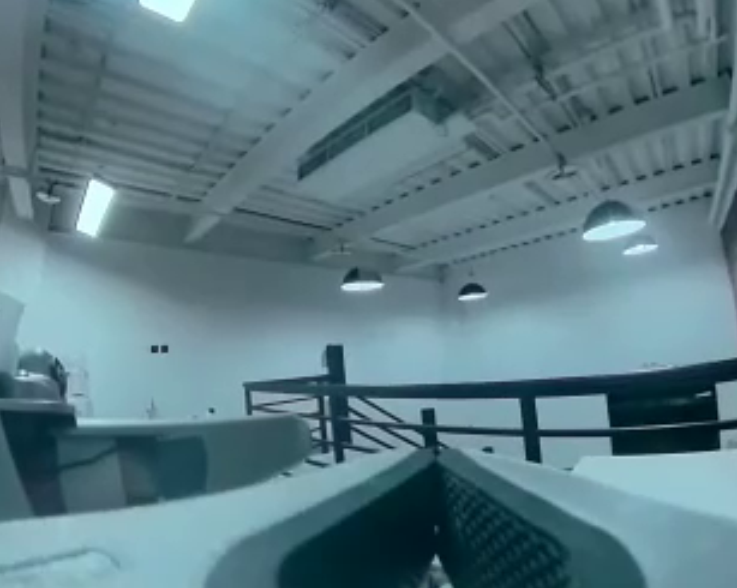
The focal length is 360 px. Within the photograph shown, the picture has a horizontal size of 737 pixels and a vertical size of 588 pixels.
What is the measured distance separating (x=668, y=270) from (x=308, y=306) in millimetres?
5833

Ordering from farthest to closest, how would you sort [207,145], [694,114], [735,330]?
[735,330] → [207,145] → [694,114]

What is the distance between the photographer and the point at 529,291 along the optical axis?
626.8 centimetres

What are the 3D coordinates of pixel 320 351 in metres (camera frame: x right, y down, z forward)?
(-0.732, 0.870, 5.552)

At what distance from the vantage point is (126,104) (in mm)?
2377

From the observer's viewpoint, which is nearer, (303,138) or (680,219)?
(303,138)

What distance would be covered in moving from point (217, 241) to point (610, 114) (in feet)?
16.024

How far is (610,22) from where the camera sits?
1593 millimetres

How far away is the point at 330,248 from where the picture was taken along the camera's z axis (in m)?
5.334

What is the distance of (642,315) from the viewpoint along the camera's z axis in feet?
16.130

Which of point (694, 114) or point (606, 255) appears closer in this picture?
point (694, 114)

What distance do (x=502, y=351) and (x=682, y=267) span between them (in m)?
3.597

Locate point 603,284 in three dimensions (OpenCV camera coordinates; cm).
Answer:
(398.1, -12.4, 535.7)

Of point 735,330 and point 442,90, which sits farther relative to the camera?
point 735,330

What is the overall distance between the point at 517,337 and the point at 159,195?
6079 millimetres

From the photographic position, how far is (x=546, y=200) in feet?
15.242

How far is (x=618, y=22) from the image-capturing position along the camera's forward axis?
155.6 cm

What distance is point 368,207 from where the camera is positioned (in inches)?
185.01

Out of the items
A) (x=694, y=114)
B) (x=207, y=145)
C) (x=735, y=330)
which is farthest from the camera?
(x=735, y=330)

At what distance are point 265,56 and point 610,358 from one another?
634.2cm

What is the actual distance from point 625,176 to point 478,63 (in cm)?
310.1

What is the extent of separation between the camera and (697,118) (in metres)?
2.004

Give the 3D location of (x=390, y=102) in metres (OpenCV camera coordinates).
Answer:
(0.118, -1.368, 2.393)
